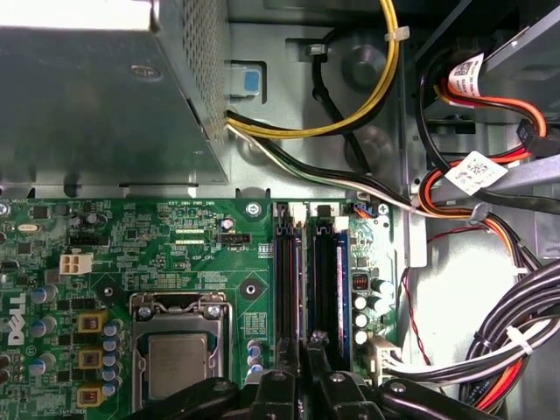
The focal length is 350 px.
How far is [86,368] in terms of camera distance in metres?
0.178

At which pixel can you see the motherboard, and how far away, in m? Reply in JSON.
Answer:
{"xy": [175, 254], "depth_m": 0.188}

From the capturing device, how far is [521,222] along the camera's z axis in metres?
0.168

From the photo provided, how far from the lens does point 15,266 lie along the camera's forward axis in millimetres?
180

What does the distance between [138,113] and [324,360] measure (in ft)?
0.319

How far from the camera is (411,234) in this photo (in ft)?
0.665

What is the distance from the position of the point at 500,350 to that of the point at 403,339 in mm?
65

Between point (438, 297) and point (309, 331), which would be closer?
point (309, 331)

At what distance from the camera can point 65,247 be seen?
0.183 metres

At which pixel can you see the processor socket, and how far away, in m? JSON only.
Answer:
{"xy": [177, 364], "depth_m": 0.178}

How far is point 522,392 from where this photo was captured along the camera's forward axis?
21.3cm

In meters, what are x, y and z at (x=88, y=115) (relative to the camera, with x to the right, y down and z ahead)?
(-0.047, -0.025, 0.085)

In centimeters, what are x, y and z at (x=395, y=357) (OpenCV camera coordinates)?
(5.7, 6.9, 16.8)

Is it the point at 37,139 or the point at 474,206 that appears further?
the point at 474,206

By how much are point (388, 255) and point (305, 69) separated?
4.79 inches

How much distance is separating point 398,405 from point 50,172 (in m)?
0.170

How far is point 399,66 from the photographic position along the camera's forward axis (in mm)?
211

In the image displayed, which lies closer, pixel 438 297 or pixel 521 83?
pixel 521 83

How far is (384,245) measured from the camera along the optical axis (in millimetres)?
197
